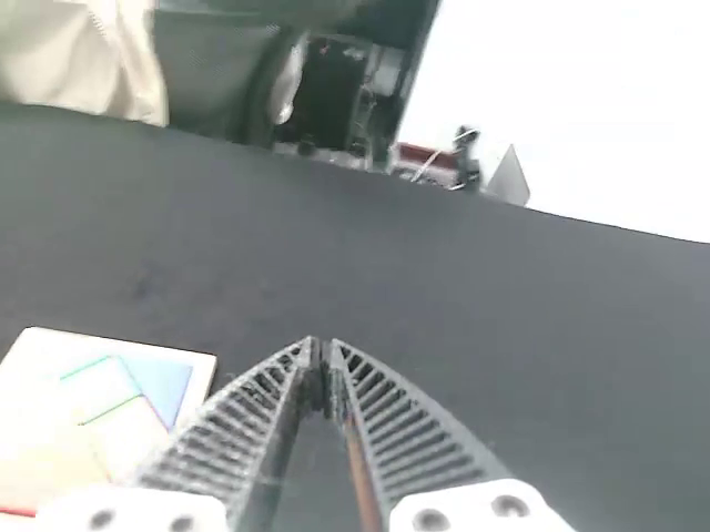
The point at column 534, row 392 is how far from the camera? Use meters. about 0.355 metres
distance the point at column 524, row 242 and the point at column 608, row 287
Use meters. about 0.080 metres
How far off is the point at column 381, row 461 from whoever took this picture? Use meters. about 0.083 metres
